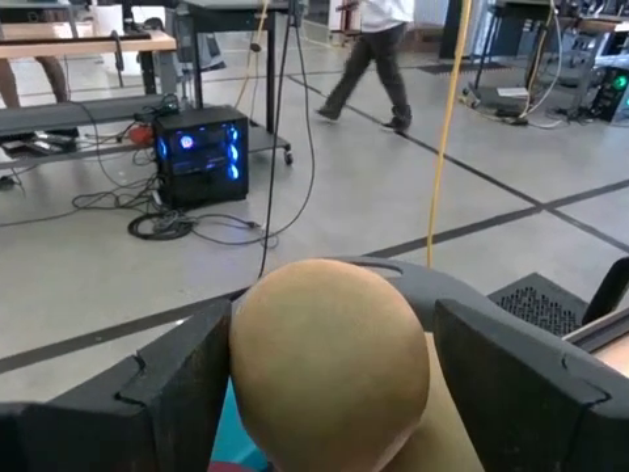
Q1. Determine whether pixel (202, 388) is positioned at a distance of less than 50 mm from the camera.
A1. No

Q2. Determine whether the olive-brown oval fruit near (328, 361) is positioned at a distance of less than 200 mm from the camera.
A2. Yes

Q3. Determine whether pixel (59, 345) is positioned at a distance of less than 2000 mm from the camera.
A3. Yes

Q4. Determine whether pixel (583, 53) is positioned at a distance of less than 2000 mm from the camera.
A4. No

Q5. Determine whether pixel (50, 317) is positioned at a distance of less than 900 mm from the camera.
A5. No

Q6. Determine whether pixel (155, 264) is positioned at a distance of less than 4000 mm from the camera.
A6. Yes

